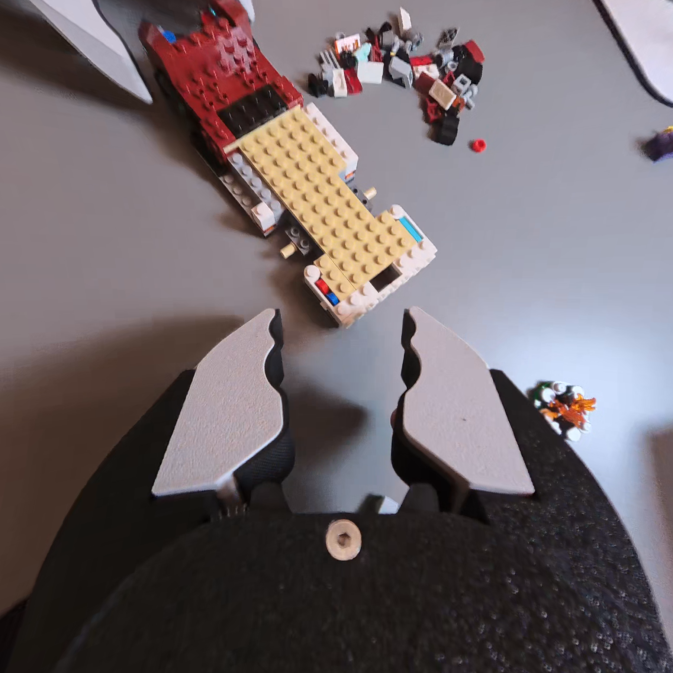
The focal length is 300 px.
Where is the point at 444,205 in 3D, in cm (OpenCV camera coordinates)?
(6.7, -8.0, 18.0)

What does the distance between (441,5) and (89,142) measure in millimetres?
245

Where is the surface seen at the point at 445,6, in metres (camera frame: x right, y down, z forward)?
(0.077, -0.229, 0.201)

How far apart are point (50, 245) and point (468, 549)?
0.217 metres

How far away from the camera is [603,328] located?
17.7 cm

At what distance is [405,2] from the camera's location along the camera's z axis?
199 mm

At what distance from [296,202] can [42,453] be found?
16.8cm

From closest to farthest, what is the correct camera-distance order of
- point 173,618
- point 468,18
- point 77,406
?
point 173,618, point 77,406, point 468,18

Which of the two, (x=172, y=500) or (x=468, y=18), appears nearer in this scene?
(x=172, y=500)

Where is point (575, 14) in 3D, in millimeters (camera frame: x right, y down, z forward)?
(176, -237, 209)

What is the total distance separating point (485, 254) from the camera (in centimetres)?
17.7

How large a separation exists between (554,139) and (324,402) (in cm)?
22.8

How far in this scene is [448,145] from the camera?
18.4 cm

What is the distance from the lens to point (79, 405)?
5.86 inches

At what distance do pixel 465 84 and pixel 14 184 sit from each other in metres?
0.264

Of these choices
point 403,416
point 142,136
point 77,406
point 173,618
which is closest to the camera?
point 173,618

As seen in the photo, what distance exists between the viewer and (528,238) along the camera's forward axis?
18.1 centimetres

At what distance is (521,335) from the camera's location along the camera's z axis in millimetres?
172

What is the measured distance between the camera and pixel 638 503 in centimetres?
16.4

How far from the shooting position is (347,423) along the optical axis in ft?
0.518

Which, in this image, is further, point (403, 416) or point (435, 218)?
point (435, 218)

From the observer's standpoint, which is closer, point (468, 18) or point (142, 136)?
point (142, 136)

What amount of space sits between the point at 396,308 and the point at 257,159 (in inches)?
4.14
